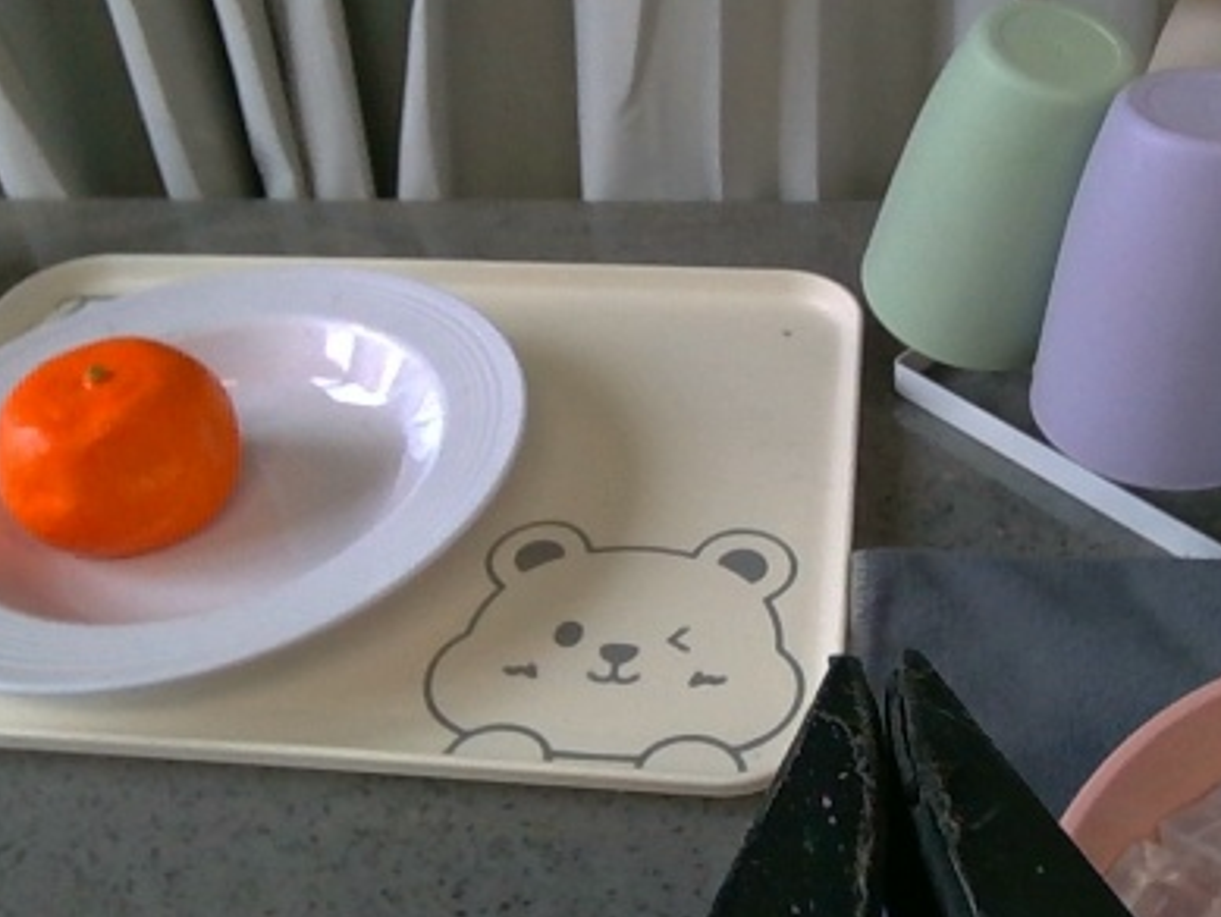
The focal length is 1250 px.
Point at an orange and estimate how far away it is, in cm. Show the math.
Location: (120, 434)
Opposite edges: (89, 343), (141, 550)
Size in pixels = √((141 − 89)² + (550 − 343)²) = 213 px
Actual size ≈ 7.2 cm
Distance = focal length × actual size ÷ size in pixels = 1250 × 7.2 ÷ 213 = 42.3 cm
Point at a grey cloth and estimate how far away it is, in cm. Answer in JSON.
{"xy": [1062, 648], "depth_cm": 36.2}
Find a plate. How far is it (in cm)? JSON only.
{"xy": [378, 394], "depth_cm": 48.4}
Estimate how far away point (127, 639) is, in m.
0.356
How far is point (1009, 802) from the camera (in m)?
0.080
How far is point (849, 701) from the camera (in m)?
0.090
